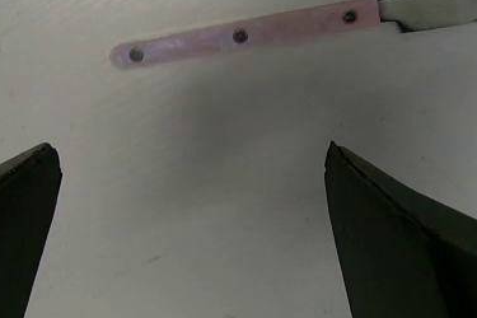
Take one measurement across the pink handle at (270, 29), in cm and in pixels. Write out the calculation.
True size ≈ 11.8 cm
Endpoints: (111, 58), (378, 10)
Size in the image = sqrt((378 - 111)^2 + (58 - 10)^2) = 271 px
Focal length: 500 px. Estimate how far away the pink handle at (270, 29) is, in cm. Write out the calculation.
Depth = focal length * true size / size in the image = 500 * 11.8 / 271 = 21.8 cm
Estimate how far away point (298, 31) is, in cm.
21.4
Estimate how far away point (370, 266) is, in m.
0.11
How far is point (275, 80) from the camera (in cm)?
22.2
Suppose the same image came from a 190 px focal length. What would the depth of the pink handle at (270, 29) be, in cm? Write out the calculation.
Depth = focal length * true size / size in the image = 190 * 11.8 / 271 = 8.3 cm
